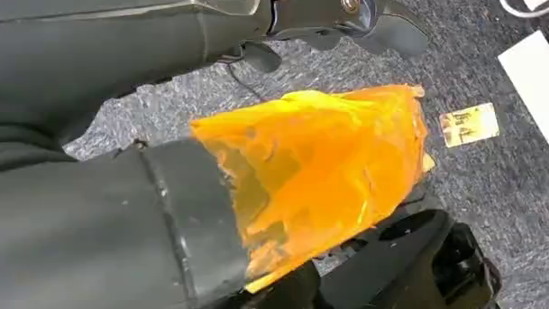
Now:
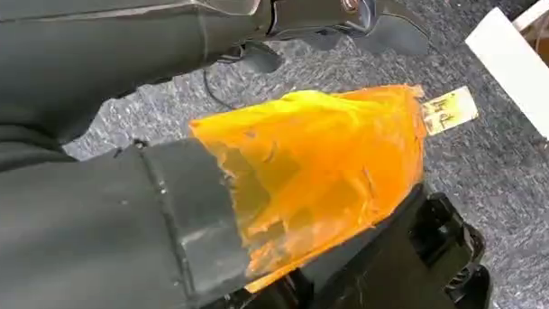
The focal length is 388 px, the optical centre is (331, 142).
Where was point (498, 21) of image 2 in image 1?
[537, 42]
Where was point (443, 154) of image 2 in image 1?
[458, 167]
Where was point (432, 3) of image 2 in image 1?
[470, 13]
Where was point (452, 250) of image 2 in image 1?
[471, 289]
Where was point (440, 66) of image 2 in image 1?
[468, 78]
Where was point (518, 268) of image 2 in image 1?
[514, 291]
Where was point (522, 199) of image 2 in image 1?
[529, 224]
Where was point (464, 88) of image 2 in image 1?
[489, 105]
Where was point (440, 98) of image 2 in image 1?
[462, 111]
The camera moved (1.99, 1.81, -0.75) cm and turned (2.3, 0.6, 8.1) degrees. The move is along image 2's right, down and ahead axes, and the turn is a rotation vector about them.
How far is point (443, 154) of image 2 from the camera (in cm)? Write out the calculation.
Match in image 1: (458, 167)
Lens distortion: small
Corrected for the turn = (458, 167) rotated by (-2.3, -0.6, -8.1) degrees = (457, 165)
Parallax in x = 457 - 443 = 14 px
Pixels from centre = 457 - 331 = 126 px
Depth = (focal length * move right - pixels from centre * move ahead) / parallax = (388 * 1.99 - 126 * (-0.75)) / 14 = (772.12 - (-94.5)) / 14 = 866.62 / 14 = 61.9 cm
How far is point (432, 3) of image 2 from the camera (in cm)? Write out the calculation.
Match in image 1: (470, 13)
Lens distortion: small
Corrected for the turn = (470, 13) rotated by (-2.3, -0.6, -8.1) degrees = (446, 13)
Parallax in x = 446 - 432 = 14 px
Pixels from centre = 446 - 331 = 115 px
Depth = (focal length * move right - pixels from centre * move ahead) / parallax = (388 * 1.99 - 115 * (-0.75)) / 14 = (772.12 - (-86.25)) / 14 = 858.37 / 14 = 61.3 cm
